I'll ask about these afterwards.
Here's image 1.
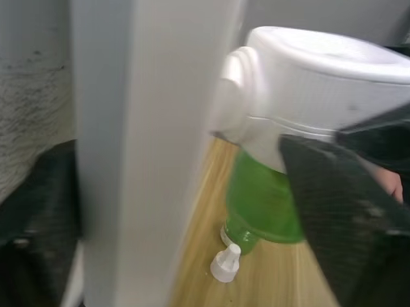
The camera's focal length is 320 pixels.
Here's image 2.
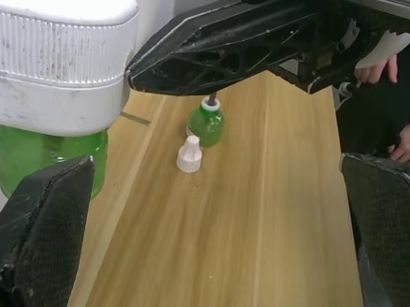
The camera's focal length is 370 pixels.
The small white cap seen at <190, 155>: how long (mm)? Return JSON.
{"estimate_mm": 43}

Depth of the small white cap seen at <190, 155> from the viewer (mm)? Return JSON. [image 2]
{"estimate_mm": 409}

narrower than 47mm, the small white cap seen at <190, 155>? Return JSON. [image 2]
{"estimate": true}

